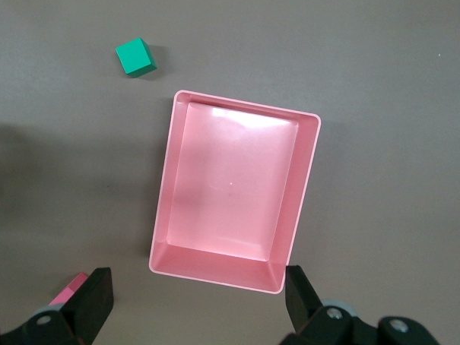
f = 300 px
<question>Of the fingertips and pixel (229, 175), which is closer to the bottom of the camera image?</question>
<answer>The fingertips are nearer the bottom of the camera image than pixel (229, 175).</answer>
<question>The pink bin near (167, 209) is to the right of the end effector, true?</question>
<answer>no</answer>
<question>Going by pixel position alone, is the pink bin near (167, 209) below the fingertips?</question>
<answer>No.</answer>
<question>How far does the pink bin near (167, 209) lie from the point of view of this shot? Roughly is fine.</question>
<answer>58 centimeters, roughly.</answer>
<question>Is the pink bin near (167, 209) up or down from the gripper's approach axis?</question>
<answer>It's down.</answer>
